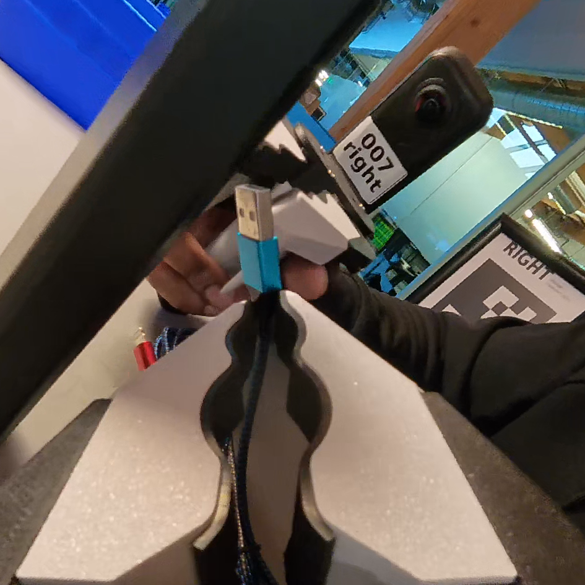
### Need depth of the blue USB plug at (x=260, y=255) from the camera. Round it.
13 cm.

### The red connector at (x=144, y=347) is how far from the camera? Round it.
25 cm.

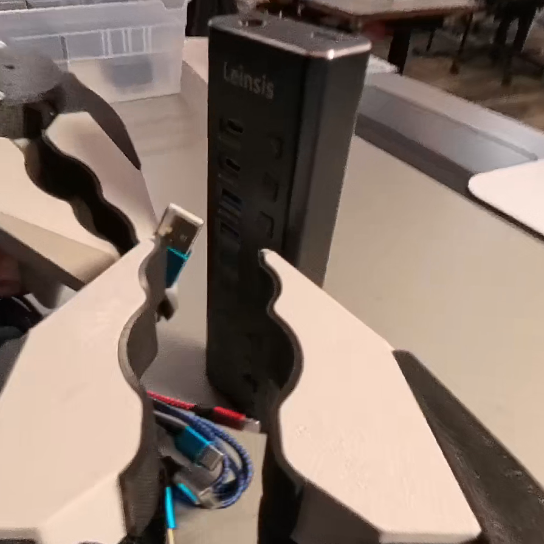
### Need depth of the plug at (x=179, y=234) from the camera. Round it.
15 cm.

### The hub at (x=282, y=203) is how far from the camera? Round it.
16 cm.

